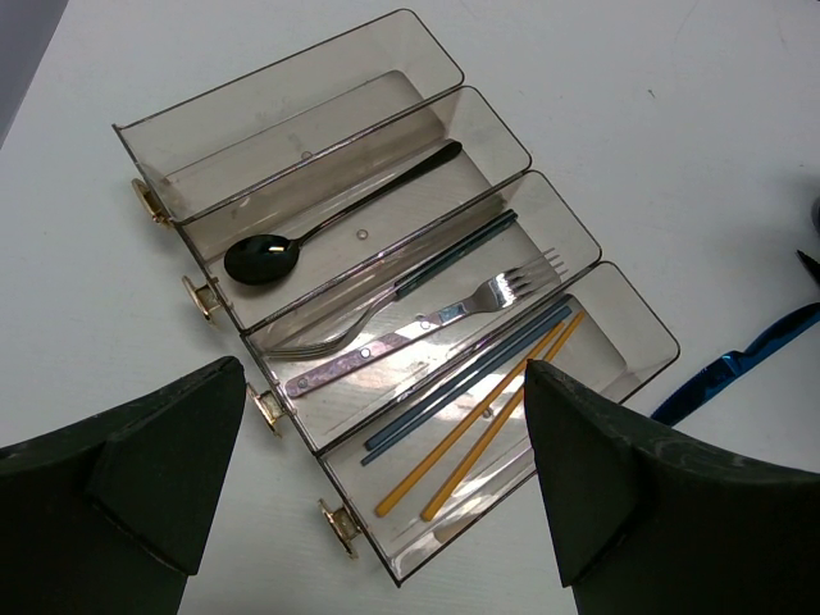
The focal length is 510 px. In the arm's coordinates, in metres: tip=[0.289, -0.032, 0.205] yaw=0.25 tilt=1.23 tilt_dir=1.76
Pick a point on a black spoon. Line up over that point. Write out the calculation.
Black spoon: at (260, 259)
Where the gripper would land: (353, 424)
Gap right in the picture ≈ -0.064 m
Gap up in the picture ≈ 0.110 m
Picture right, in the arm's axes = (cos(yaw), sin(yaw)) = (cos(0.25), sin(0.25)) = (0.969, 0.247)
Picture up, in the arm's axes = (-sin(yaw), cos(yaw)) = (-0.247, 0.969)
Move = gap right × picture right + gap up × picture up = -0.064 × (0.969, 0.247) + 0.110 × (-0.247, 0.969) = (-0.089, 0.091) m
Goal = tip + move = (0.289, -0.032) + (-0.089, 0.091) = (0.200, 0.059) m
Distance to move = √((-0.089)² + 0.091²) = 0.127 m
Lined up to begin with (within 0.02 m)? 0.127 ≥ 0.02, so no
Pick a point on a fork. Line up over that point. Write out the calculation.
Fork: at (514, 285)
Where the gripper would land: (353, 424)
Gap right in the picture ≈ 0.121 m
Gap up in the picture ≈ 0.111 m
Picture right, in the arm's axes = (cos(yaw), sin(yaw)) = (cos(0.25), sin(0.25)) = (0.969, 0.247)
Picture up, in the arm's axes = (-sin(yaw), cos(yaw)) = (-0.247, 0.969)
Move = gap right × picture right + gap up × picture up = 0.121 × (0.969, 0.247) + 0.111 × (-0.247, 0.969) = (0.090, 0.137) m
Goal = tip + move = (0.289, -0.032) + (0.090, 0.137) = (0.379, 0.105) m
Distance to move = √(0.090² + 0.137²) = 0.164 m
Lined up to begin with (within 0.02 m)? 0.164 ≥ 0.02, so no
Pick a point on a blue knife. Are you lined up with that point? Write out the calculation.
Blue knife: at (721, 372)
Where the gripper would land: (353, 424)
Gap right in the picture ≈ 0.282 m
Gap up in the picture ≈ 0.049 m
Picture right, in the arm's axes = (cos(yaw), sin(yaw)) = (cos(0.25), sin(0.25)) = (0.969, 0.247)
Picture up, in the arm's axes = (-sin(yaw), cos(yaw)) = (-0.247, 0.969)
Move = gap right × picture right + gap up × picture up = 0.282 × (0.969, 0.247) + 0.049 × (-0.247, 0.969) = (0.261, 0.117) m
Goal = tip + move = (0.289, -0.032) + (0.261, 0.117) = (0.550, 0.085) m
Distance to move = √(0.261² + 0.117²) = 0.286 m
Lined up (within 0.02 m)? 0.286 ≥ 0.02, so no
